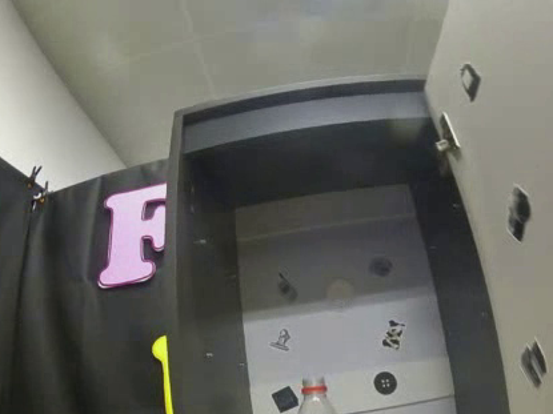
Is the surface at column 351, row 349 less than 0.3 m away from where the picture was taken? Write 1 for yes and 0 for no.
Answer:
0
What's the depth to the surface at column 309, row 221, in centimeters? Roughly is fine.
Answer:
78 cm
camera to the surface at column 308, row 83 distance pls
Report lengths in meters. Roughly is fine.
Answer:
0.57 m
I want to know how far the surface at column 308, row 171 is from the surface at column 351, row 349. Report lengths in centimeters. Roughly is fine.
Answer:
34 cm
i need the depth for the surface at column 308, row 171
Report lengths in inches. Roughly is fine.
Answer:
27 in
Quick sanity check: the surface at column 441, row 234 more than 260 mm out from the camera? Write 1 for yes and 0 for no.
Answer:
1
